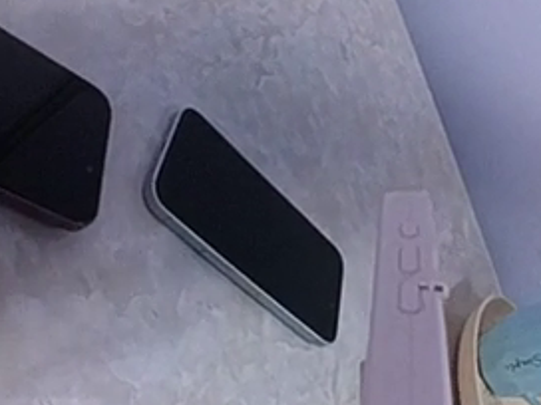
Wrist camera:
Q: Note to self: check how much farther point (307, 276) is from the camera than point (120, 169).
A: Roughly 78 mm
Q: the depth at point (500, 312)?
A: Roughly 600 mm
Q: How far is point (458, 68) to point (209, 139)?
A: Roughly 488 mm
